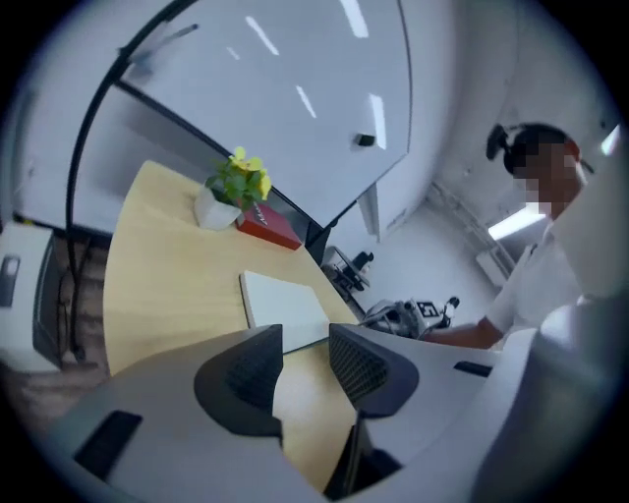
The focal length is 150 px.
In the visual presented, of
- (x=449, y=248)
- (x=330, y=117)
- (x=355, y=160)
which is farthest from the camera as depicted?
(x=449, y=248)

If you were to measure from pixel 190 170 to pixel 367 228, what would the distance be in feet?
8.071

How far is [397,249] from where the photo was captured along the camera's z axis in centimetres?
329.3

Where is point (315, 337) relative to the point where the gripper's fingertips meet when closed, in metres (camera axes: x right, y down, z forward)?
(-0.003, 0.115, 0.154)

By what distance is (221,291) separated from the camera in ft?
0.629

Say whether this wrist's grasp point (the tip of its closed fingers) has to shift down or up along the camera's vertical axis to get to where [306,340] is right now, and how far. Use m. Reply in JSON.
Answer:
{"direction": "down", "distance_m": 0.105}

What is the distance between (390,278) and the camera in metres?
3.206

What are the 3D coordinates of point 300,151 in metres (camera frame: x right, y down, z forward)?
(-0.051, -0.389, 0.518)

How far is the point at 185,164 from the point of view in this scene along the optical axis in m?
0.483

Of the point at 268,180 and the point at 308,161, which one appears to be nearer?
the point at 268,180

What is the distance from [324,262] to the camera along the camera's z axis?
2.587 metres

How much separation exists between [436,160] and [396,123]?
2.090m

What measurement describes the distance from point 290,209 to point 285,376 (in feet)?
3.528

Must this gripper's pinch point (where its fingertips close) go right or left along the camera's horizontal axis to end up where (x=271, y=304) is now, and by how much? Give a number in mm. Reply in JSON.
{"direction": "left", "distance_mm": 78}

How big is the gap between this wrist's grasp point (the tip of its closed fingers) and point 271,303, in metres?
0.156

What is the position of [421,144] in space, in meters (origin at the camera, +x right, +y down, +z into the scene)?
(1.204, -1.185, 1.228)

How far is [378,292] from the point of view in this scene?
324.2cm

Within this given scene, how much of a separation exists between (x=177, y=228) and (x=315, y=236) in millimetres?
981

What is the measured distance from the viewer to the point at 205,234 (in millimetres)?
240

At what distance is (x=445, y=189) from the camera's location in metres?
2.287

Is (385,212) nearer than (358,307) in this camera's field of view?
Yes

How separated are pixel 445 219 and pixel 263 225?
169.25 inches

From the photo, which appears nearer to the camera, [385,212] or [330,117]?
[330,117]

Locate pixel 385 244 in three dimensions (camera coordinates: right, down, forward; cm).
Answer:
(178.7, -16.3, 343.9)

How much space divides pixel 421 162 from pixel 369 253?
2.207m

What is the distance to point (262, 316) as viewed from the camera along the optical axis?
204 mm

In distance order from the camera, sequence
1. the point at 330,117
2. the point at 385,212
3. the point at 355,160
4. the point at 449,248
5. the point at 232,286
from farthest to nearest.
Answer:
the point at 449,248
the point at 385,212
the point at 355,160
the point at 330,117
the point at 232,286
